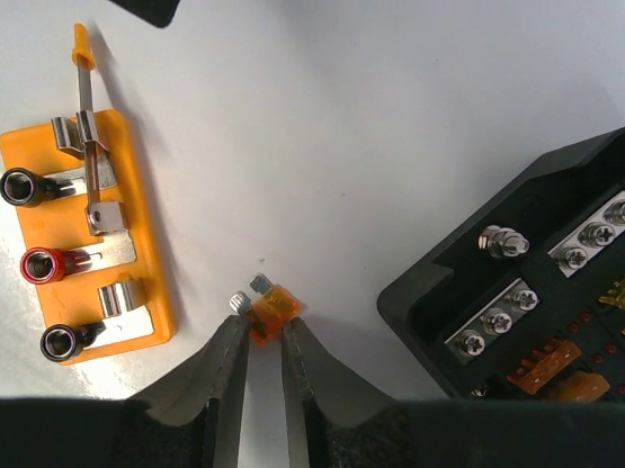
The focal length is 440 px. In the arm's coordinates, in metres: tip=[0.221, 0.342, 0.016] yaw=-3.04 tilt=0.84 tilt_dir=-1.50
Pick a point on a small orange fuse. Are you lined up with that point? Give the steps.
Small orange fuse: at (275, 308)
Spot straight below the gripper: (255, 324)
Offset right in the picture ≈ 0.007 m
Offset up in the picture ≈ 0.005 m
Picture right, in the arm's axes = (cos(yaw), sin(yaw)) = (cos(-3.04), sin(-3.04)) = (-0.995, -0.101)
Picture up, in the arm's axes = (-sin(yaw), cos(yaw)) = (0.101, -0.995)
Move = offset right × picture right + offset up × picture up = 0.007 × (-0.995, -0.101) + 0.005 × (0.101, -0.995) = (-0.006, -0.006) m
Target = tip + move = (0.221, 0.342) + (-0.006, -0.006) = (0.215, 0.336) m
Length of the move = √((-0.006)² + (-0.006)²) = 0.008 m
Lined up (within 0.02 m)? 0.008 < 0.02, so yes
